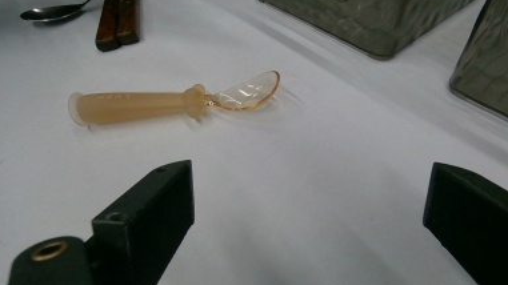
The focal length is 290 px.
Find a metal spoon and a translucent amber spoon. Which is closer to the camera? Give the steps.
Metal spoon: at (51, 13), depth ~ 27.3 cm
Translucent amber spoon: at (96, 108), depth ~ 17.6 cm
Compare the depths: 17.6 < 27.3
Closer to the camera: translucent amber spoon
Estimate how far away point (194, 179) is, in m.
0.156
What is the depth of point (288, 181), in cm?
14.9
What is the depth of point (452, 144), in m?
0.153
